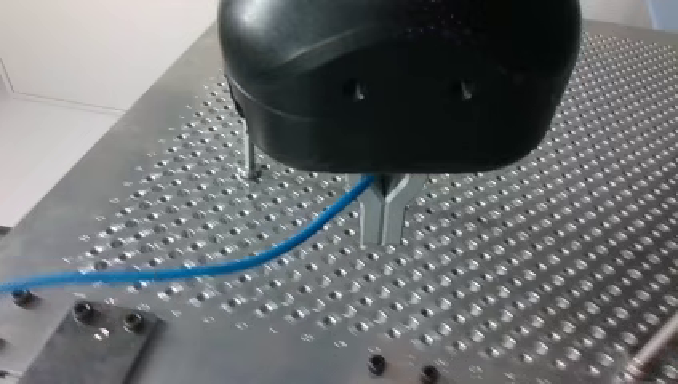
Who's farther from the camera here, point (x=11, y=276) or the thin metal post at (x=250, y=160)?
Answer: The thin metal post at (x=250, y=160)
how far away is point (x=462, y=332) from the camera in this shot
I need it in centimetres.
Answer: 30.2 centimetres
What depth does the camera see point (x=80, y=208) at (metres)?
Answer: 0.349 metres
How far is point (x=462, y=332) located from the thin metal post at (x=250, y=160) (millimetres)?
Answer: 206 millimetres
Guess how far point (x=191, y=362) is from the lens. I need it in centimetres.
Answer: 26.9 centimetres
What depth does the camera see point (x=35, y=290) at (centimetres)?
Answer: 29.4 centimetres
